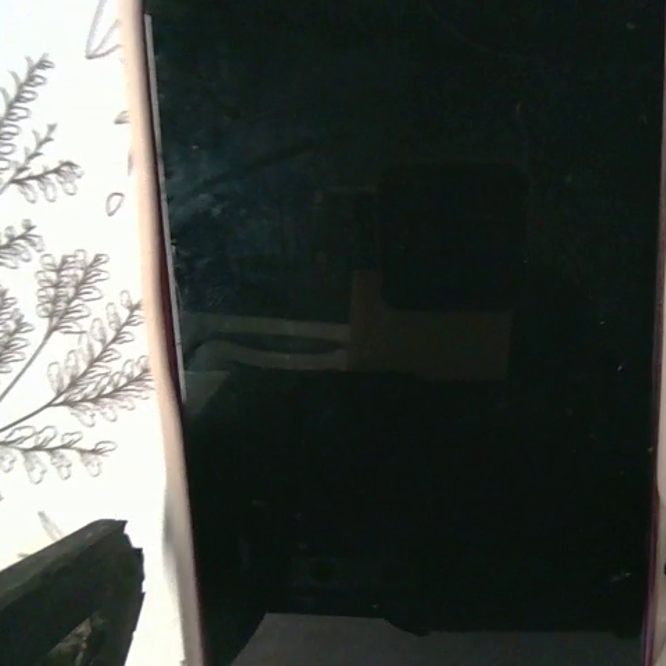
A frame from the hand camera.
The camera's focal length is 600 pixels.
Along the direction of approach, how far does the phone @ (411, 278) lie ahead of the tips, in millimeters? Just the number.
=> 19
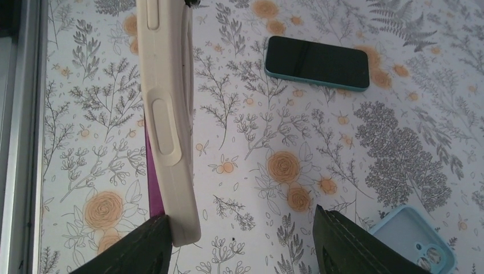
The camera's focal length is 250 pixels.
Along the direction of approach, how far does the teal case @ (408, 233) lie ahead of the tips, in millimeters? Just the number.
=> 134
